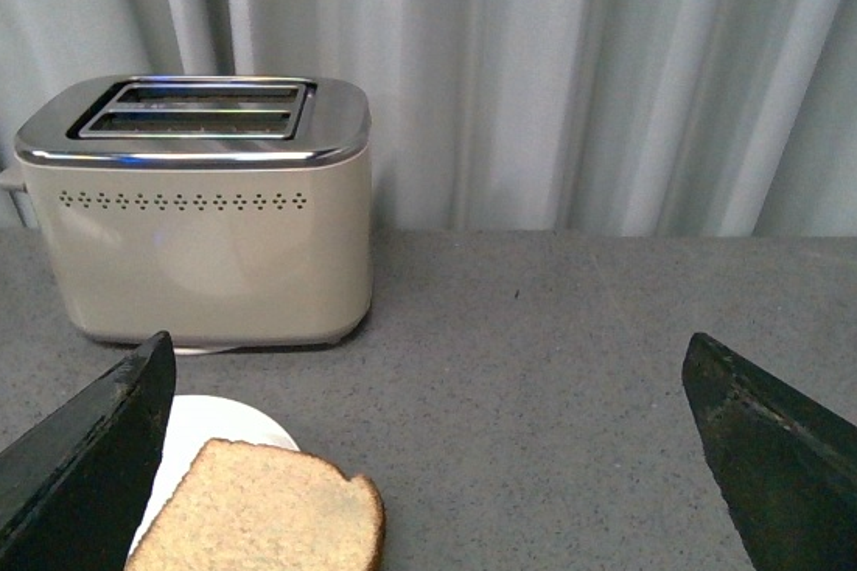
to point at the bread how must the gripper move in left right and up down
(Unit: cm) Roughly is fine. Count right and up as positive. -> [-7, -26]
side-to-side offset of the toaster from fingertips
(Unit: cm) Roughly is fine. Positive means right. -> -12
